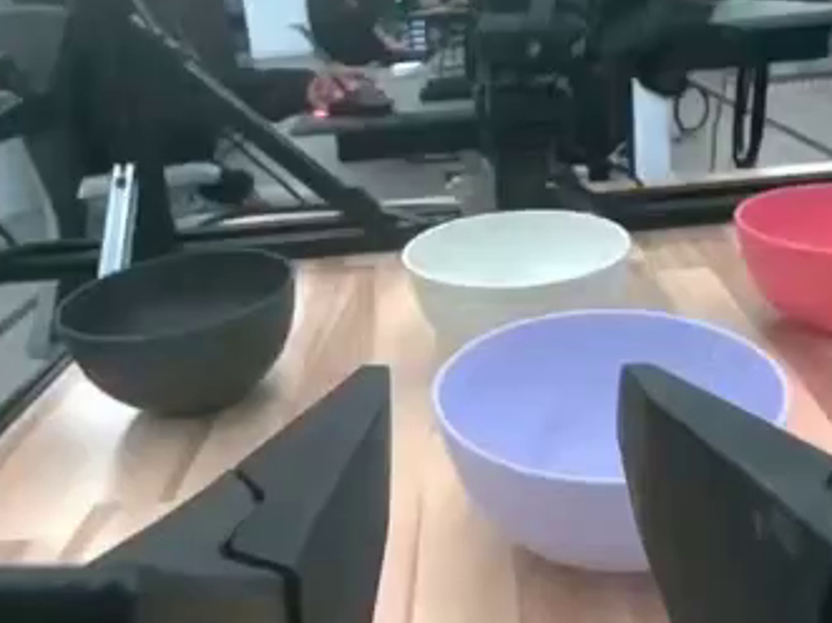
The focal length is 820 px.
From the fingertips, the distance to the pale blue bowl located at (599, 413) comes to 33.4 centimeters.
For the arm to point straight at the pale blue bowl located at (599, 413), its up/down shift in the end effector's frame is 17.3 centimeters down.
